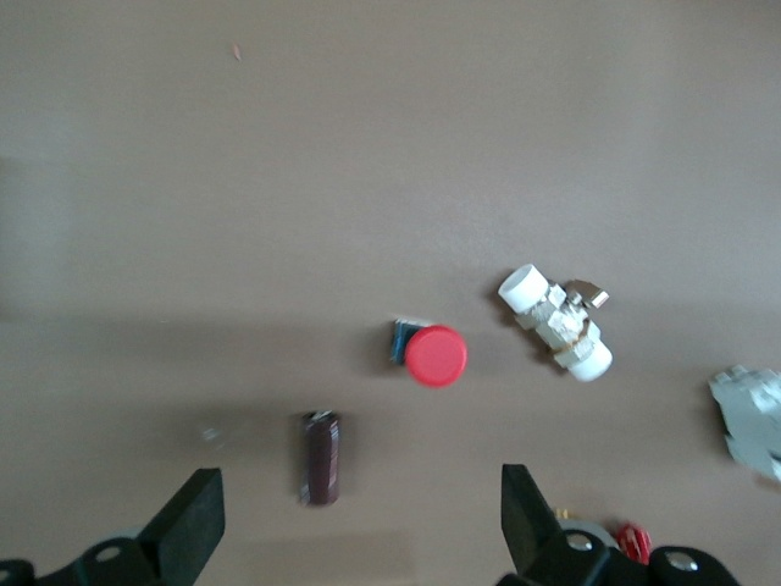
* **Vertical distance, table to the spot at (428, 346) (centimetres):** 7.5
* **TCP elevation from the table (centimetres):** 19.2
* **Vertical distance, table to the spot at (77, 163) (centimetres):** 0.0
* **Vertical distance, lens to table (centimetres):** 35.3
